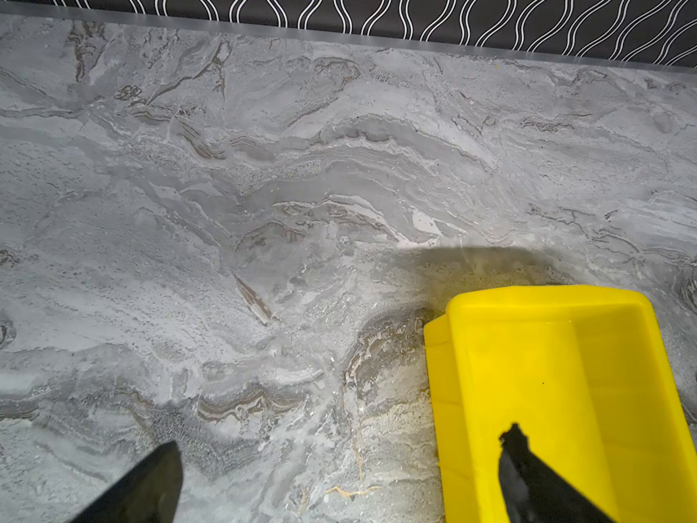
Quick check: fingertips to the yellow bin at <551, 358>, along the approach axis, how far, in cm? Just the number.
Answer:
19.2
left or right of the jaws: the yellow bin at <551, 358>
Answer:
right
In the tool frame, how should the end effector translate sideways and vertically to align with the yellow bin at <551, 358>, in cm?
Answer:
20.1 right, 11.9 down
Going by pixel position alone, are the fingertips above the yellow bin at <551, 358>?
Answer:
no
